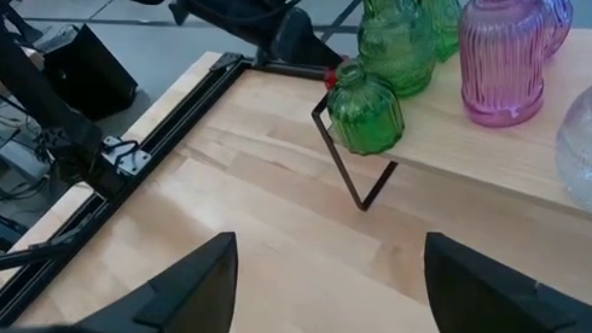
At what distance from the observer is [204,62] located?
948 mm

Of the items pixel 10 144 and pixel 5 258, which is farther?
pixel 10 144

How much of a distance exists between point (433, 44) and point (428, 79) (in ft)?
0.11

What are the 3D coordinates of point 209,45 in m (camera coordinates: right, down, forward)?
(-0.645, -0.903, 2.970)

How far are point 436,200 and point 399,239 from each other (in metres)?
0.07

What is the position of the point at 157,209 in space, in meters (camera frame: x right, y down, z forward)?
(-0.243, 0.076, 0.690)

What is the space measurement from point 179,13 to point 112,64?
8.693ft

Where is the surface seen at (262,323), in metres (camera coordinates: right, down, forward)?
(-0.041, 0.192, 0.472)

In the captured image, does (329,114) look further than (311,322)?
No

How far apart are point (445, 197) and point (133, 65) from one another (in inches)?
131.35

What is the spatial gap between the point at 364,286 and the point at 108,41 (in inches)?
164.26

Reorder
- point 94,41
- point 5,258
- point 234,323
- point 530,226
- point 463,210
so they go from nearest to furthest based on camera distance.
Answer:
point 234,323 < point 530,226 < point 463,210 < point 5,258 < point 94,41

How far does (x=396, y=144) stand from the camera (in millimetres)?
370

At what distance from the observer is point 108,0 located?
4.72m

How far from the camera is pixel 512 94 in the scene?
0.32 metres

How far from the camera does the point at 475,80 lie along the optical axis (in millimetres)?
317

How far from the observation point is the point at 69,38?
2599 millimetres

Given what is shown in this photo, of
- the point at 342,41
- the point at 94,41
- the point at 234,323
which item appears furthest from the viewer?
the point at 94,41

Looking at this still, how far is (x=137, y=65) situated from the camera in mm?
3276

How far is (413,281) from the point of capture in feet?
1.42

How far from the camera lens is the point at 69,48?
8.381 ft

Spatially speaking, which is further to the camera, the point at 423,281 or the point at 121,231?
the point at 121,231

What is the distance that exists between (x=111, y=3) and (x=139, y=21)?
103.8cm
